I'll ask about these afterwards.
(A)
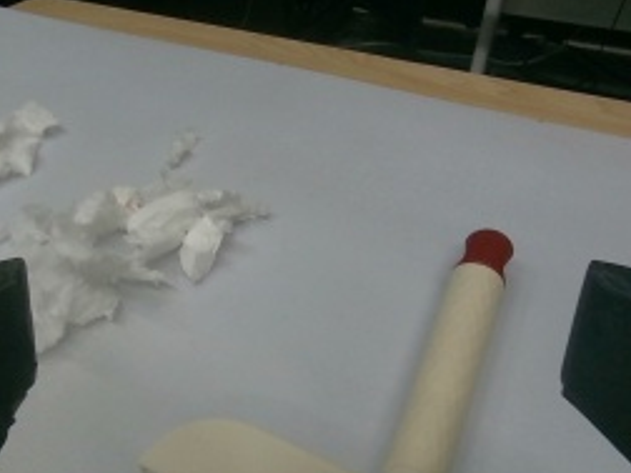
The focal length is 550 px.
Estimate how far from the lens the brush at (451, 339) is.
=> 22.5 cm
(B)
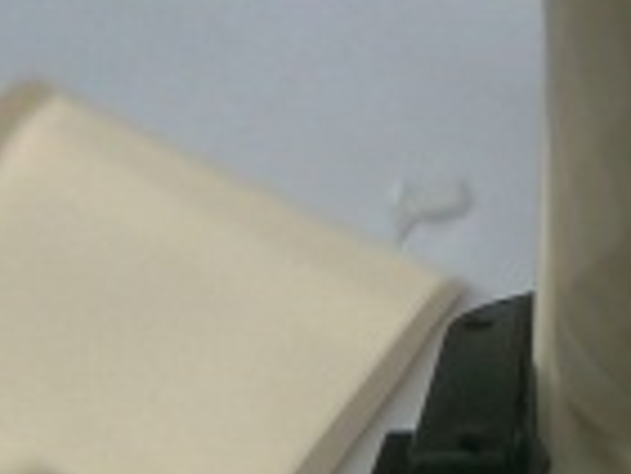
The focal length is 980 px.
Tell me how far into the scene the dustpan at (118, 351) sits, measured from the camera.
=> 28.4 cm
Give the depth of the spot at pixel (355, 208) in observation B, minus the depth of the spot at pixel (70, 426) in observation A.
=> 8.5 cm
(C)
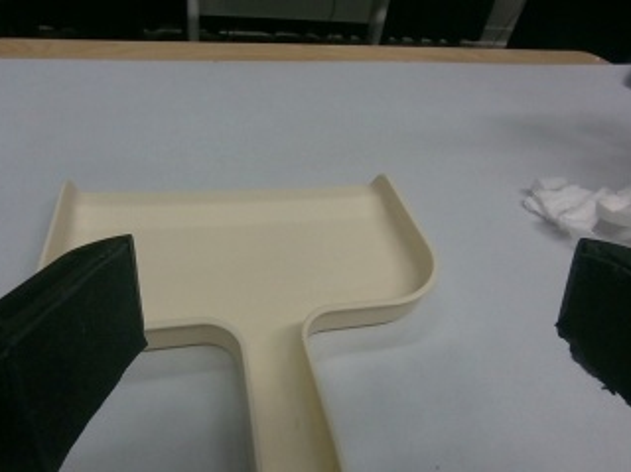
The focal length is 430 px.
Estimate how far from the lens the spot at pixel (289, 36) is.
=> 202.8 cm
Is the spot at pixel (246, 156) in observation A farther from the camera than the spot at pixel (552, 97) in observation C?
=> no
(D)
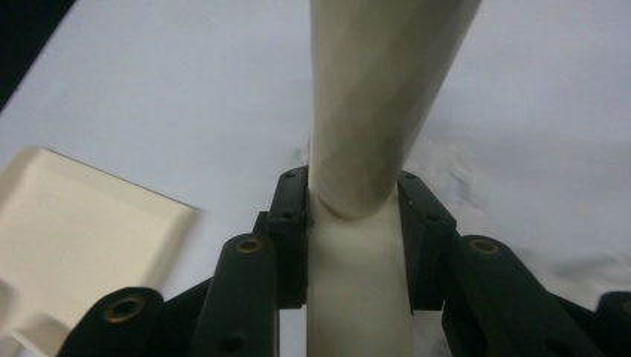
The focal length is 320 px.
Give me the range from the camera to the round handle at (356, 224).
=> 8.8 cm
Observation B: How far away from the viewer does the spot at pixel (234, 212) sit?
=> 29.7 cm
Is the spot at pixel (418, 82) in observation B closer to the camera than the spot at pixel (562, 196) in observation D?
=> no
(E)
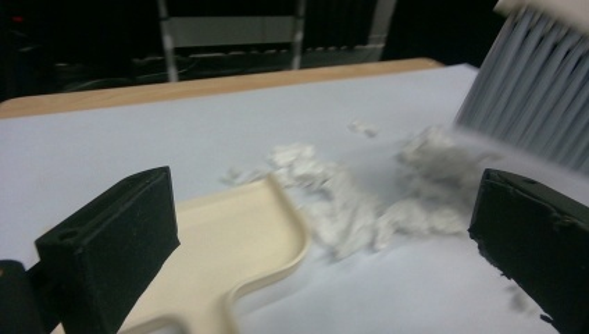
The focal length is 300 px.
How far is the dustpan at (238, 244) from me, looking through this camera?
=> 23.4 cm
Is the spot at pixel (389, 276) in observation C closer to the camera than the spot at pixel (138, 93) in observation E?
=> yes
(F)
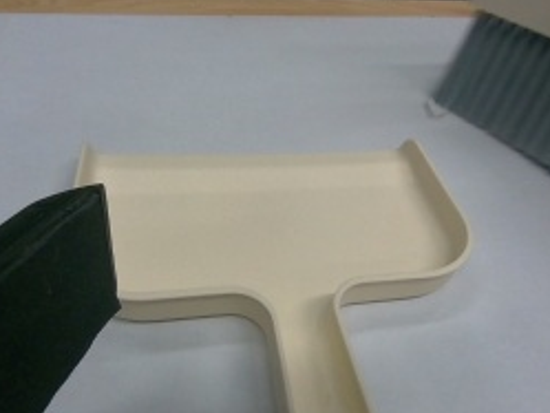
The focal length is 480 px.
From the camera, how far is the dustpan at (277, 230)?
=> 22.9 cm
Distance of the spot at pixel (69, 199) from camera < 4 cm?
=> no
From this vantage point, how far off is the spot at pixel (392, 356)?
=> 18.8 cm
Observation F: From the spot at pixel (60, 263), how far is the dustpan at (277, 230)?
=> 15.7 cm
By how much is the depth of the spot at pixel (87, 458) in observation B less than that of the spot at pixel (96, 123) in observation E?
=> 7.3 cm
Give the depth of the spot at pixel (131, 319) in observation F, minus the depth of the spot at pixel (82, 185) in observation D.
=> -5.3 cm
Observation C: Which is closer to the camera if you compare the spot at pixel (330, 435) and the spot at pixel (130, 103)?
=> the spot at pixel (330, 435)
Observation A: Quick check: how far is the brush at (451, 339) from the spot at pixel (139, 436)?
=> 12.9 cm
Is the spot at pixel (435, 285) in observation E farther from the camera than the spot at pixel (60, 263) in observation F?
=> yes
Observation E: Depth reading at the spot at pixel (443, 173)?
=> 32.7 cm
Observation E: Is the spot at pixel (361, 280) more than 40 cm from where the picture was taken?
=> no
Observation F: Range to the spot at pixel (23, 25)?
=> 35.1 cm
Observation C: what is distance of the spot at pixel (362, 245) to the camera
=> 23.3 cm
